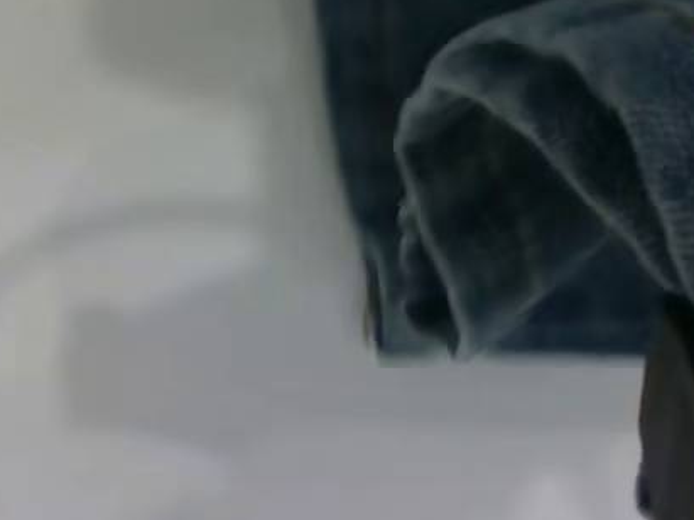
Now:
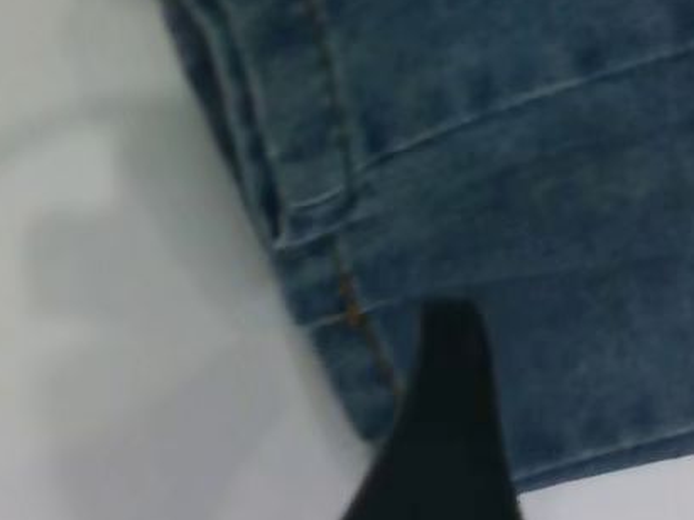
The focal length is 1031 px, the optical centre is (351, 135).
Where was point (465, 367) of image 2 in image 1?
on the gripper
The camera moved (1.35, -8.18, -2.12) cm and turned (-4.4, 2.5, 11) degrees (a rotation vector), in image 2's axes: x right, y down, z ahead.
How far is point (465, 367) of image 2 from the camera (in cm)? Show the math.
In image 1: it moves with the camera, so can't triangulate
Depth by eye ≈ 10.7 cm
